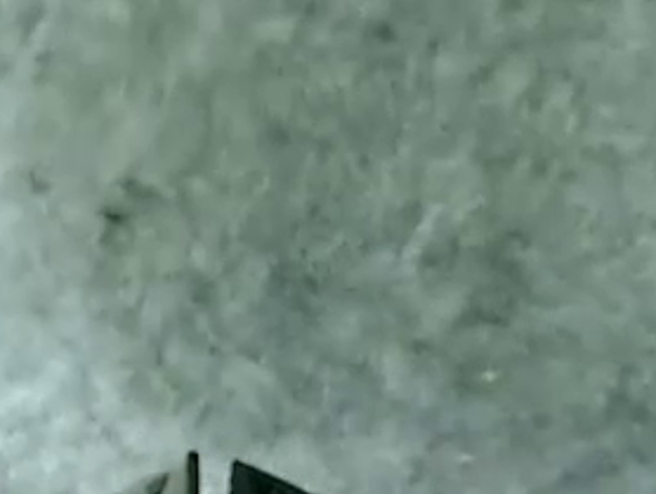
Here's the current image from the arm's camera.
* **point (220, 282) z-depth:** 11.7 centimeters.
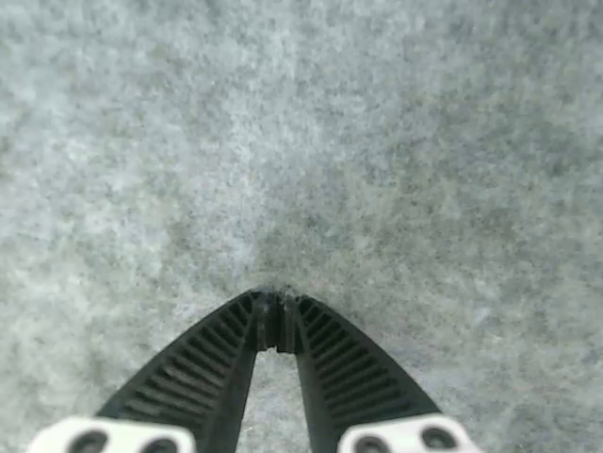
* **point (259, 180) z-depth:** 12.8 centimeters.
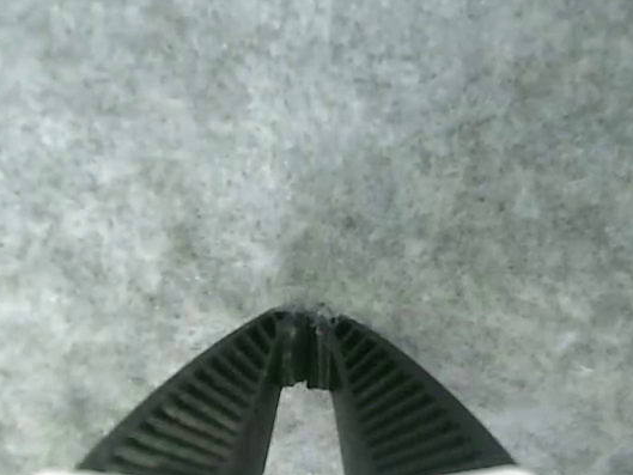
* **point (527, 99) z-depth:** 12.8 centimeters.
